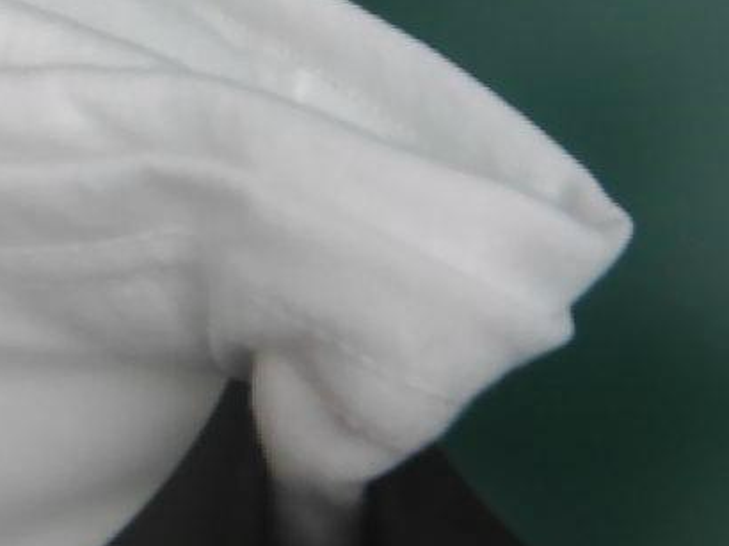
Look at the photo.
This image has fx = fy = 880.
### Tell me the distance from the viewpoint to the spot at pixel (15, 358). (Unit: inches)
around 4.9 in

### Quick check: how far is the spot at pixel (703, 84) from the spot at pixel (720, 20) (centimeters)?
around 0.9 cm

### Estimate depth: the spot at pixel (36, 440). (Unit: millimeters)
around 125 mm

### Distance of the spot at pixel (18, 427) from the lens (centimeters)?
around 12.5 cm

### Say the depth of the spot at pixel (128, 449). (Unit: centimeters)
around 12.6 cm

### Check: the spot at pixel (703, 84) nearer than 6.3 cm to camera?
no

